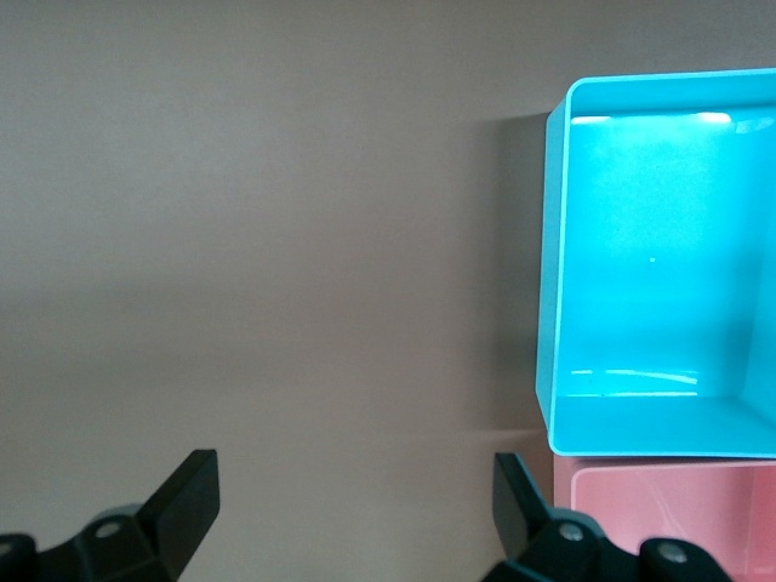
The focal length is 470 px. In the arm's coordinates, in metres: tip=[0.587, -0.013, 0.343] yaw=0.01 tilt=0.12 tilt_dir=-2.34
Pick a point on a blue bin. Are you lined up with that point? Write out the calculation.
Blue bin: pixel (656, 364)
Where the gripper would land: (404, 285)
Error right in the image ~ 0.269 m
Error up in the image ~ -0.086 m
Image right, in the arm's axes = (cos(yaw), sin(yaw)) = (cos(0.01), sin(0.01)) = (1.000, 0.010)
Image up, in the arm's axes = (-sin(yaw), cos(yaw)) = (-0.010, 1.000)
Move = error right * image right + error up * image up = 0.269 * (1.000, 0.010) + (-0.086) * (-0.010, 1.000) = (0.270, -0.083) m
Target = tip + move = (0.587, -0.013) + (0.270, -0.083) = (0.857, -0.096) m
Length of the move = sqrt(0.270**2 + (-0.083)**2) = 0.282 m
Lined up (within 0.02 m)? 0.282 >= 0.02, so no
